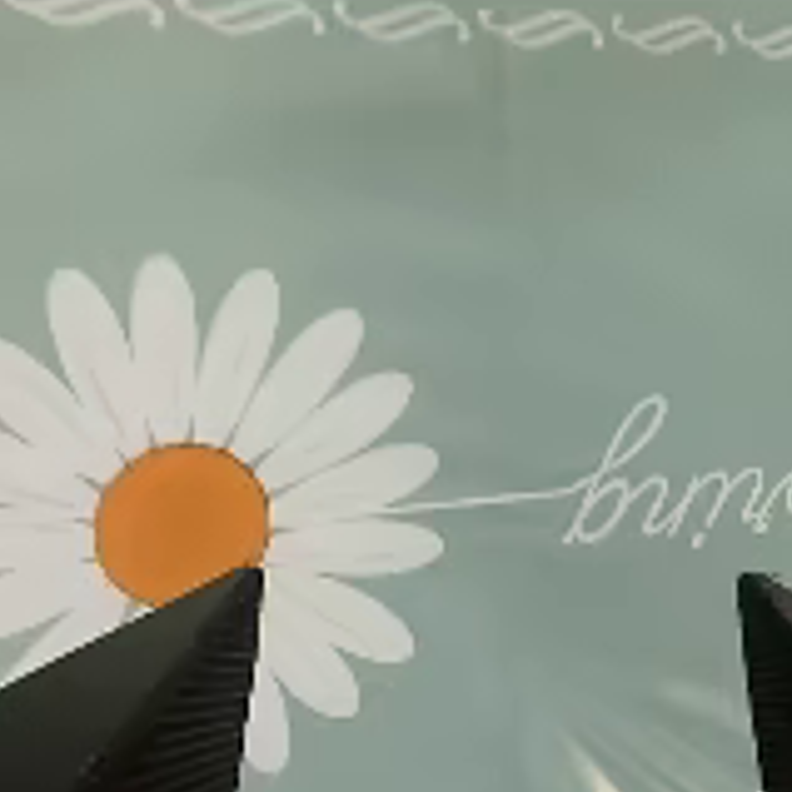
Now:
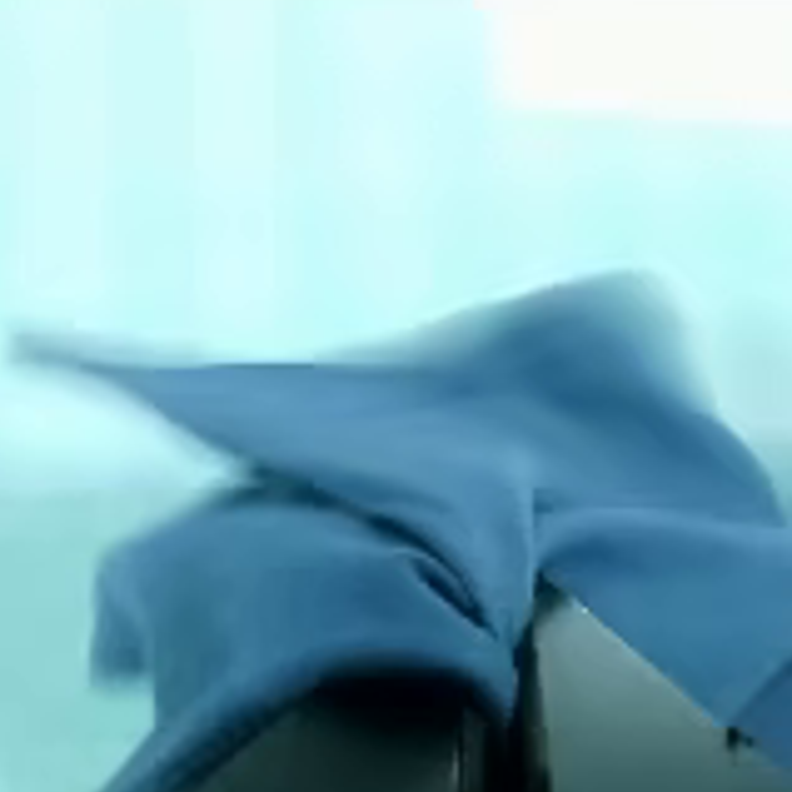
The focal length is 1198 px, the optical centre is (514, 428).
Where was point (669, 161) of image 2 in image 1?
out of view
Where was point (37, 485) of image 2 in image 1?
out of view
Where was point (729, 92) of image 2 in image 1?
out of view
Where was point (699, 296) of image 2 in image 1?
out of view
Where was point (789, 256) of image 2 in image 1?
out of view
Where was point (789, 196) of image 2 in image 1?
out of view
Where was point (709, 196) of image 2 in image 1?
out of view
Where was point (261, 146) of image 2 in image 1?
out of view
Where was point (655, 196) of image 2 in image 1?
out of view
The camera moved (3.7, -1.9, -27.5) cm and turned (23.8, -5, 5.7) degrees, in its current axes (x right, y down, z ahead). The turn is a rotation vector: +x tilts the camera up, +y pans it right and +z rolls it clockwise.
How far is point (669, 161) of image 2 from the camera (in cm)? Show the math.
In image 1: out of view, so can't triangulate
Estimated depth ≈ 68.3 cm
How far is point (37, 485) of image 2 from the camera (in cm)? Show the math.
In image 1: out of view, so can't triangulate
Estimated depth ≈ 51.3 cm
